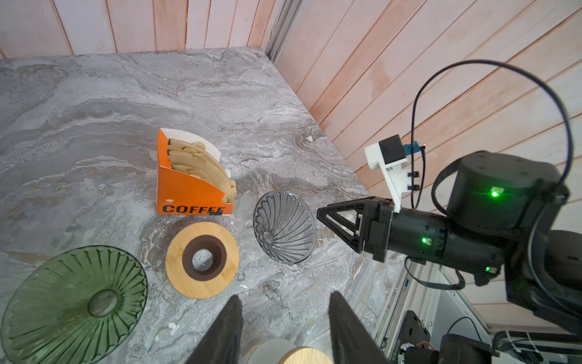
i want the paper filters near (195, 164) where the wooden dripper stand near (205, 288) is. how far left/right, up/down and forward/back in camera terms? Answer in inches.

0.6 inches right, 6.2 inches down, 0.0 inches back

How should the gripper move sideways to get away from the orange filter box near (185, 192): to the left or to the right?

Right

On the screen, to get to the wooden dripper stand near (205, 288), which vertical direction does the orange filter box near (185, 192) need to take?

Down

Moving 3 inches along the pointing direction, do the gripper's fingertips overshoot the orange filter box near (185, 192)?

No

